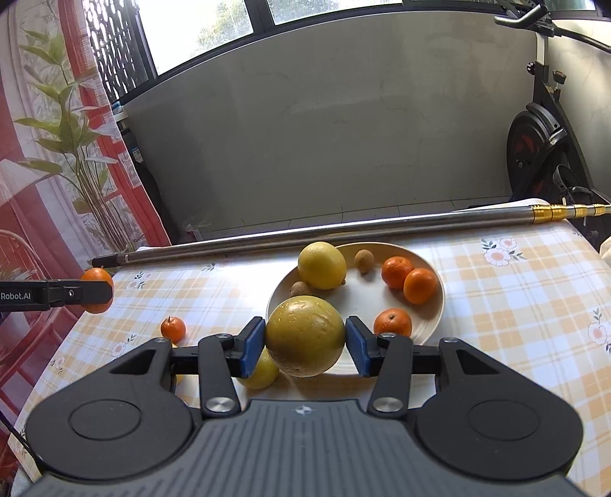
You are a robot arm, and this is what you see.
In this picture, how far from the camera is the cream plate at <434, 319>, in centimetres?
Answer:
About 25.1 centimetres.
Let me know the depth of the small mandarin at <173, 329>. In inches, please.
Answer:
About 13.1 inches from the camera.
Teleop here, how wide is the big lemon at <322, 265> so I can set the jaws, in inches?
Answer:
2.3 inches wide.
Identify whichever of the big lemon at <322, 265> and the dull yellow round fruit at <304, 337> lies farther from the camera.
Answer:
The big lemon is the more distant one.
